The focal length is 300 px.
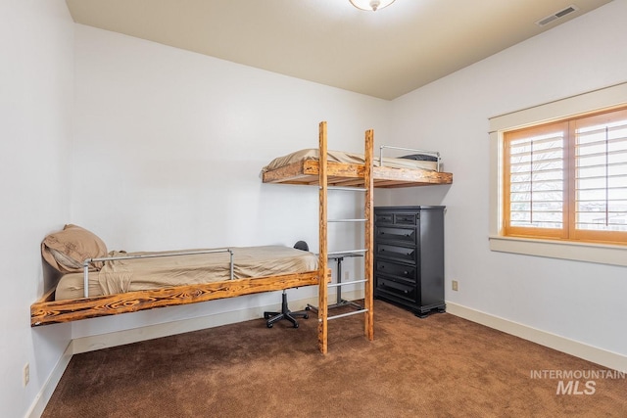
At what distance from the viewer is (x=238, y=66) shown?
11.4 ft

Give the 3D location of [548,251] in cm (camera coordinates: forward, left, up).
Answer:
(282, -222, -40)

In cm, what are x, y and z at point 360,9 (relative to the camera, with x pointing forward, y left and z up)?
(239, -37, 160)

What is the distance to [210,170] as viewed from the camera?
331cm

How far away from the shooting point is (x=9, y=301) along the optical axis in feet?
4.88

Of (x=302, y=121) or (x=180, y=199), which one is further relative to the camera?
(x=302, y=121)

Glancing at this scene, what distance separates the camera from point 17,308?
62.0 inches

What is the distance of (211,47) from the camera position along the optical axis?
3.12 meters

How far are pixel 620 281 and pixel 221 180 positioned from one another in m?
3.75

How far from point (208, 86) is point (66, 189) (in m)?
1.70

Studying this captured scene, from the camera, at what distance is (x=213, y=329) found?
10.6ft

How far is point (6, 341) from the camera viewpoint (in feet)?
4.74

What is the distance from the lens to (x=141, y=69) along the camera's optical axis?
2.98 metres

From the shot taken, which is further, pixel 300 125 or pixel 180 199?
pixel 300 125

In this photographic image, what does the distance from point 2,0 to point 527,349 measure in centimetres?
433

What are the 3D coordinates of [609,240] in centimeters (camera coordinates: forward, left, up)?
(251, -250, -26)

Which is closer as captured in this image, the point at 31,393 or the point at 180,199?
the point at 31,393

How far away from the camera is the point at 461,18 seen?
8.51ft

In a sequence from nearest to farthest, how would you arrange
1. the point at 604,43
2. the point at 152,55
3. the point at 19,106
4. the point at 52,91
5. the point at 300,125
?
the point at 19,106
the point at 52,91
the point at 604,43
the point at 152,55
the point at 300,125

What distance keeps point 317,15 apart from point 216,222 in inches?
89.5

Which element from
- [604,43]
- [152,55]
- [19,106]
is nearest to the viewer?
[19,106]

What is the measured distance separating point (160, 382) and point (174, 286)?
72 centimetres

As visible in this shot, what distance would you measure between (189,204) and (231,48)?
67.0 inches
